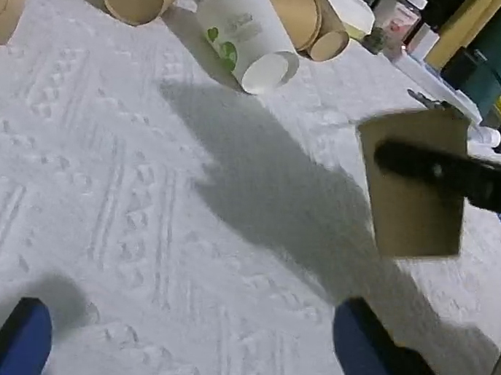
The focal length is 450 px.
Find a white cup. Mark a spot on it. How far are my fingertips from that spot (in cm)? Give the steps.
Where the fingertips would meet: pixel (189, 301), depth: about 13.1 cm
White cup: pixel (238, 18), depth: about 34.5 cm
Forward = object depth - fingertip depth = 34.5 - 13.1 = 21.4 cm
Right of the fingertips: about 3.9 cm
Down from the fingertips: about -17.0 cm
Straight-line distance = sqrt(forward^2 + right^2 + down^2) = sqrt(21.4^2 + 3.9^2 + (-17.0)^2) = 27.6 cm
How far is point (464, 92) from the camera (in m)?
1.074
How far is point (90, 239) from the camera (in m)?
0.205
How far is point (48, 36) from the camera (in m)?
0.295
